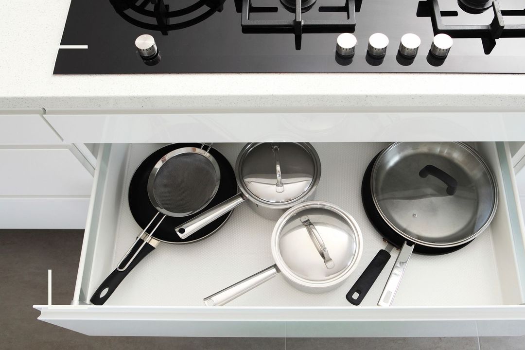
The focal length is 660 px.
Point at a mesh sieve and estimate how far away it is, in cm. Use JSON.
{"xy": [184, 183], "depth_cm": 122.0}
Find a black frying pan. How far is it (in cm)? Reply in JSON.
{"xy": [168, 221], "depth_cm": 121.1}
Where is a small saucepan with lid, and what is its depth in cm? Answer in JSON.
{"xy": [306, 251], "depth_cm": 116.2}
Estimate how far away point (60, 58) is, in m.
0.992
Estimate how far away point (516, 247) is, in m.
1.131
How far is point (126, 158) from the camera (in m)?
1.263
